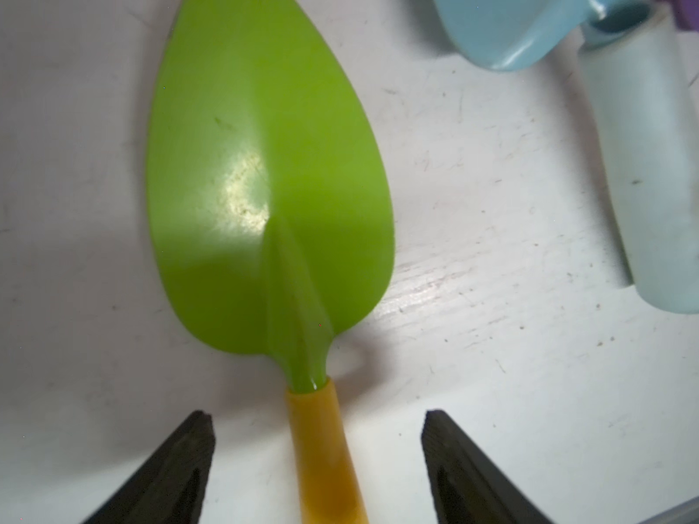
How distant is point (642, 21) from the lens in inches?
3.16

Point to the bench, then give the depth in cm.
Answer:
(494, 362), 12.7 cm

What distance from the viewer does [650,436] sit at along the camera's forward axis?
162 mm

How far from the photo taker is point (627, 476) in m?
0.164

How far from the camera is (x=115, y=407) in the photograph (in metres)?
0.092

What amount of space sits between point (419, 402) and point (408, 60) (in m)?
0.115

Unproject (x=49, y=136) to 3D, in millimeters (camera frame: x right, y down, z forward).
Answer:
(-82, -32, 71)

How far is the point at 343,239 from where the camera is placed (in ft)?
0.295

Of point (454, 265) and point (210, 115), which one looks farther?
point (454, 265)

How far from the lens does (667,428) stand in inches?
6.44

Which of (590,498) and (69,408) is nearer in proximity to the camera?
(69,408)

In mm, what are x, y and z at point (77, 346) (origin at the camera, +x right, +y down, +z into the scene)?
(-86, 25, 85)

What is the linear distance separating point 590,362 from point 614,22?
0.119m

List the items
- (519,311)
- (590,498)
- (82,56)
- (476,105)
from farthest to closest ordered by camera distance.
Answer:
(590,498), (519,311), (476,105), (82,56)

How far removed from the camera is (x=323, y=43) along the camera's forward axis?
7.2 cm

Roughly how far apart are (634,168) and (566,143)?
0.068 ft

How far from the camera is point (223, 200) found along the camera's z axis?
78 mm

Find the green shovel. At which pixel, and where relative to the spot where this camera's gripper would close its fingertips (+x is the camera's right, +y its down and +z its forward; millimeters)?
[268,182], offset (-13, -69, -16)

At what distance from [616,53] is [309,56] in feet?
0.261
